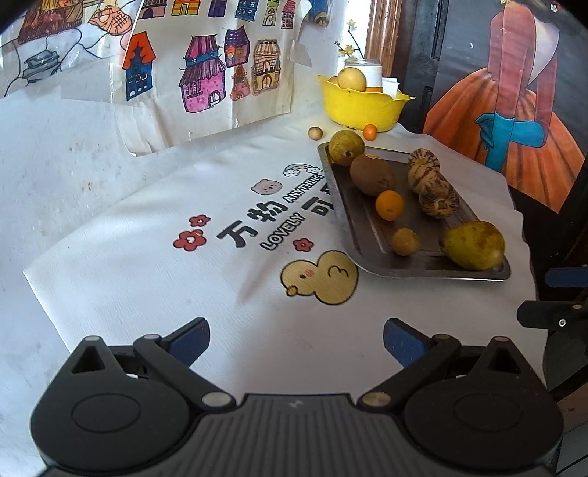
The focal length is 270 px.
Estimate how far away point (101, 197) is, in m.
0.258
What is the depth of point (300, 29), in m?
0.405
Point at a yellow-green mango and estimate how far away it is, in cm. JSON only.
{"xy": [473, 245], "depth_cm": 21.9}
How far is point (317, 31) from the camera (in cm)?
44.7
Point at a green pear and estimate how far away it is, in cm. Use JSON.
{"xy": [346, 148], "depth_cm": 35.1}
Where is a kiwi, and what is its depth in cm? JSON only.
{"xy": [372, 174], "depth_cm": 30.1}
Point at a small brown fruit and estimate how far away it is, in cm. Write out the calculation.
Pixel: (405, 241)
Endpoints: (394, 232), (415, 253)
Size in pixels = √((415 − 394)² + (253 − 232)²) = 30 px
Actual size ≈ 2.8 cm
Distance = focal length × actual size ÷ size in pixels = 270 × 2.8 ÷ 30 = 25.2 cm
